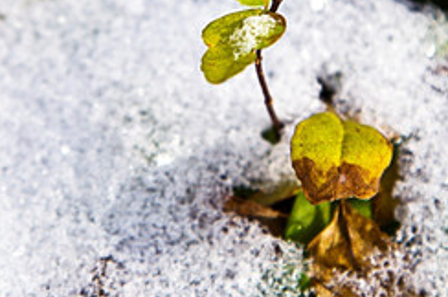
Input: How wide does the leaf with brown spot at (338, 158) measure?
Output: 2.0 cm
